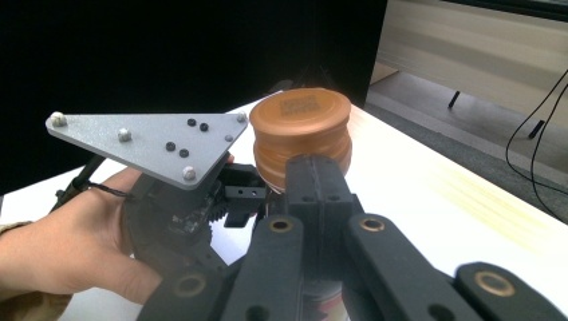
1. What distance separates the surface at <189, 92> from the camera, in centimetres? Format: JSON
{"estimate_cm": 119.0}
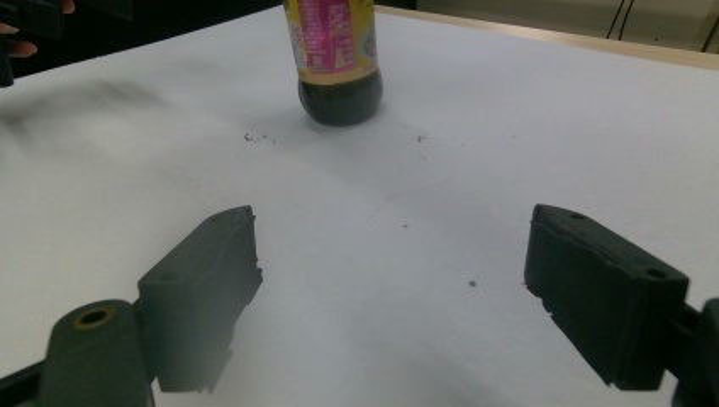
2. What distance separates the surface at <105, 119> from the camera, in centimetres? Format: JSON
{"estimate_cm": 33.9}
